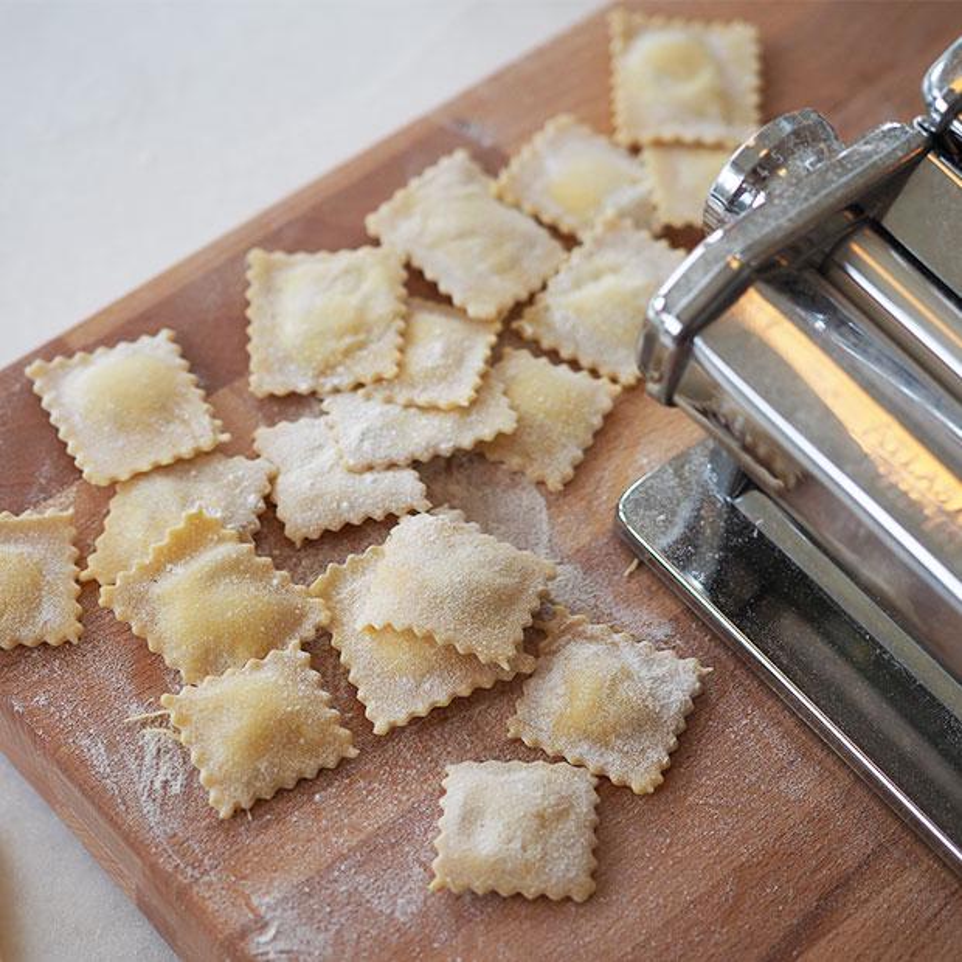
Query: What's the overall length of the square ravioli located at (211, 601)?
Result: Roughly 6.2 cm.
Query: What depth would a depth sensor at the camera report for the pasta machine roller located at (829, 436)?
Result: Roughly 50.9 cm.
Query: What's the actual width across the square ravioli located at (211, 601)?
Result: Roughly 4.3 cm.
Query: Please tell me the depth of the square ravioli located at (211, 601) as seen from the camera.
Result: Roughly 58.0 cm.
Query: In three-dimensional space, how far apart are the square ravioli located at (211, 601) and the pasta machine roller located at (829, 436)?
Result: Roughly 17.8 cm.
